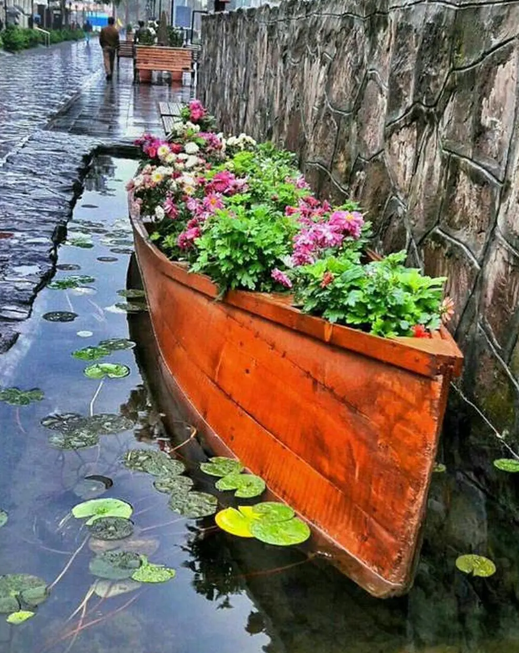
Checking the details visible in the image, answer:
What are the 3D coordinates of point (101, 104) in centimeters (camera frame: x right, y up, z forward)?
(-307, 432, 1693)

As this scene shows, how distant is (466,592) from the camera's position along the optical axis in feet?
9.21

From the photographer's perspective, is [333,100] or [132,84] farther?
[132,84]

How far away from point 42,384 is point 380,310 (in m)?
2.08

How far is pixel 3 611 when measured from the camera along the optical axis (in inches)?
98.7

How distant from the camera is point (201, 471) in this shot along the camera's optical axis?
3.44m

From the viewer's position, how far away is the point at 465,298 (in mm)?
4115

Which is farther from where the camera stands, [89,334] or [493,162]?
[89,334]

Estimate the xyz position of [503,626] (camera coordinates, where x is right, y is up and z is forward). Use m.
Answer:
(0.74, -0.91, 2.65)

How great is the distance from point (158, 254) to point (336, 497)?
1959 mm

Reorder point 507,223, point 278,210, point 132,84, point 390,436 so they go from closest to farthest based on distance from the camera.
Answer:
point 390,436 < point 507,223 < point 278,210 < point 132,84

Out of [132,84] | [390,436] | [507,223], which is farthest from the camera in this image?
[132,84]

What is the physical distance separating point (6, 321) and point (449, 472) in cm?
263

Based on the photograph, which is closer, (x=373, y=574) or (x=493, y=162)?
(x=373, y=574)

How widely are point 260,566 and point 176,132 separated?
4.82 meters

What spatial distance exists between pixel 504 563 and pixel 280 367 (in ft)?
3.34

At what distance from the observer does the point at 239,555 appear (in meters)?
2.93

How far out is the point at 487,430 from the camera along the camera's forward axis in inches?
151

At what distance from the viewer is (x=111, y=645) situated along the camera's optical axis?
2.43 metres

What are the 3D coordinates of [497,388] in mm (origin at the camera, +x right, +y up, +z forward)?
(1034, -269, 3798)

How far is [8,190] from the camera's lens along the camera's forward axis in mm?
8256

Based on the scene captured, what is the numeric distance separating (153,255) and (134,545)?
6.41ft

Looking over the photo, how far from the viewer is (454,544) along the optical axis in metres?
3.10
